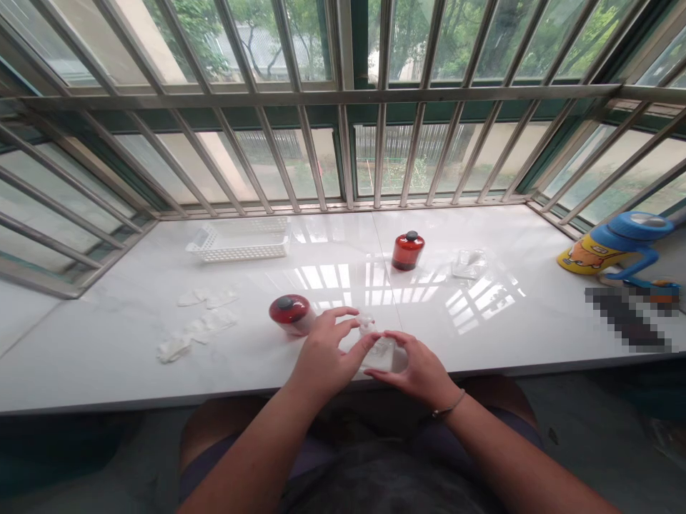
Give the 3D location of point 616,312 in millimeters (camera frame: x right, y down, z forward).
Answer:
(693, 185, 494)

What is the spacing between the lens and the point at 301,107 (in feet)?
1.759

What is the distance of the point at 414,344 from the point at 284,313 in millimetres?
234

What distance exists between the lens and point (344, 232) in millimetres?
1052

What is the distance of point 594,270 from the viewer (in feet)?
1.667

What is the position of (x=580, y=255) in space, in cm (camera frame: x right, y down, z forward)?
(60.3, -0.5, 50.1)

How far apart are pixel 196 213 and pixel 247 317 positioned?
60.8cm

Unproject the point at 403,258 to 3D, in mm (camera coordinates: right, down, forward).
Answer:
(160, 5, 558)

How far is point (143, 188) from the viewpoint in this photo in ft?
2.586

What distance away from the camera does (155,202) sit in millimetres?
853

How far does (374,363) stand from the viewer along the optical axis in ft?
1.244

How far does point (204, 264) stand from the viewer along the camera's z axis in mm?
686

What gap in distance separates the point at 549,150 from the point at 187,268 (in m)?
1.242

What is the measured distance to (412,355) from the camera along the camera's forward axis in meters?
0.354

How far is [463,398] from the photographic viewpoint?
333mm
